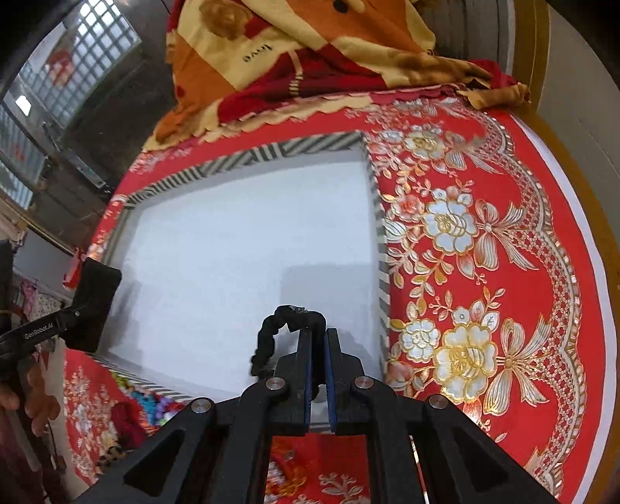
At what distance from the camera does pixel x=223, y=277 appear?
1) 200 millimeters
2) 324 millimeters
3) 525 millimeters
1
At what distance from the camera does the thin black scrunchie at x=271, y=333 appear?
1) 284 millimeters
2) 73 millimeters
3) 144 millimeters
3
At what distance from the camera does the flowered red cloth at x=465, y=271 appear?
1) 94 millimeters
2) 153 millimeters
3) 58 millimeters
2
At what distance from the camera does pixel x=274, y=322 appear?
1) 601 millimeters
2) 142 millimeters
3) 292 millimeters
2
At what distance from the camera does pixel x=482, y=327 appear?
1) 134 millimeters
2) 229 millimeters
1
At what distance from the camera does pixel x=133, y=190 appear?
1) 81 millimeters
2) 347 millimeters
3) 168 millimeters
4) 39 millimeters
2
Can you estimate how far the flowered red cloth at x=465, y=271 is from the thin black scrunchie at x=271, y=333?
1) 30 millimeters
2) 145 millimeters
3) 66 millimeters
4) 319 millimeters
2
